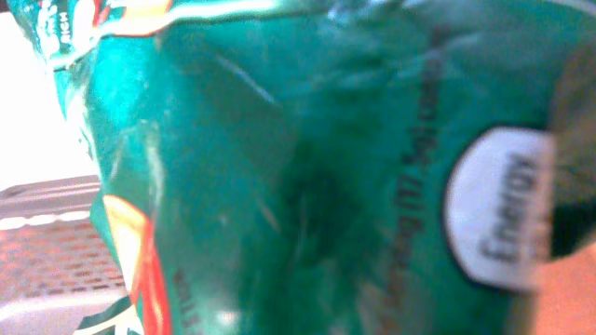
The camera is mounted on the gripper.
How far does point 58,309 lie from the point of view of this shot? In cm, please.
I'd say 47.8 centimetres.

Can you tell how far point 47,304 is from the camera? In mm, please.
It's roughly 481 millimetres from the lens.

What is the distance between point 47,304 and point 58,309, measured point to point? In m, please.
I get 0.021 metres.

